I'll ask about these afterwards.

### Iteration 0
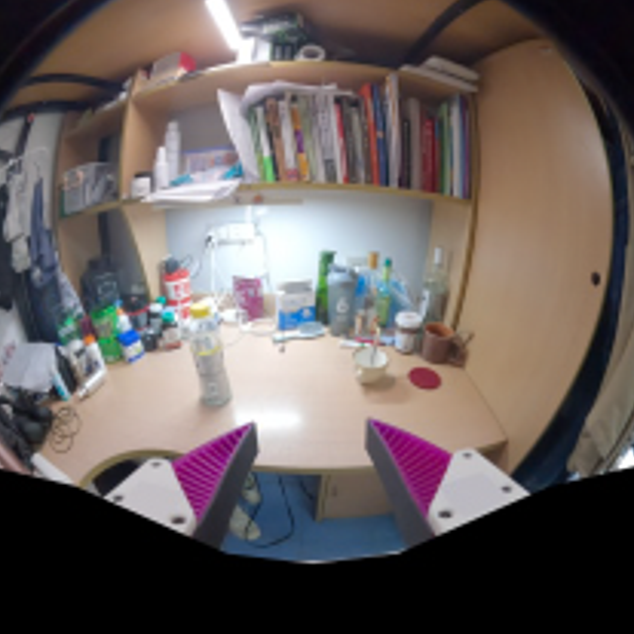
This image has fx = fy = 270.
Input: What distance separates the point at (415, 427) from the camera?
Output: 52.8 cm
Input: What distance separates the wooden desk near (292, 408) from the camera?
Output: 57.7 cm

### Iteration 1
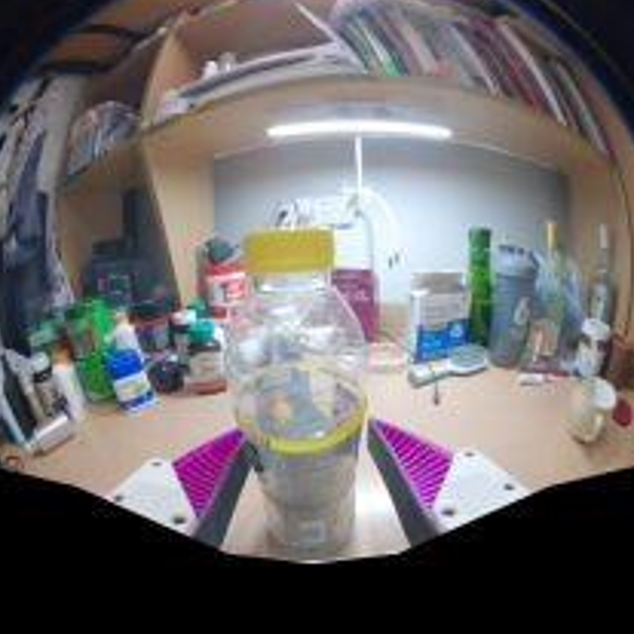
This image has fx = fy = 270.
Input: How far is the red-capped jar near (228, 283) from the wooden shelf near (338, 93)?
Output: 42.8 cm
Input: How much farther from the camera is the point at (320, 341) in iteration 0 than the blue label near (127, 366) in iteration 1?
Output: 53.1 cm
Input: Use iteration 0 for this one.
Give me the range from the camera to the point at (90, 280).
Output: 68.9 cm
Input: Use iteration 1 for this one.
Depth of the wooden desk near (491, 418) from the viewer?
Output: 29.1 cm
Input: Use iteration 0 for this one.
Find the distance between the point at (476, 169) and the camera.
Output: 55.5 cm
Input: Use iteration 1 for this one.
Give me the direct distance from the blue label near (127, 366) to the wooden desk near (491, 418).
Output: 53.7 cm
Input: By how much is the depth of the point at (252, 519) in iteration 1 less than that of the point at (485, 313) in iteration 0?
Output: 44.2 cm
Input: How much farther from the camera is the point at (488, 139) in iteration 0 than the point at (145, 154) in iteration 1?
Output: 12.9 cm
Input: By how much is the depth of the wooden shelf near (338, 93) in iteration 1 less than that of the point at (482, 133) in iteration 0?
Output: 19.2 cm
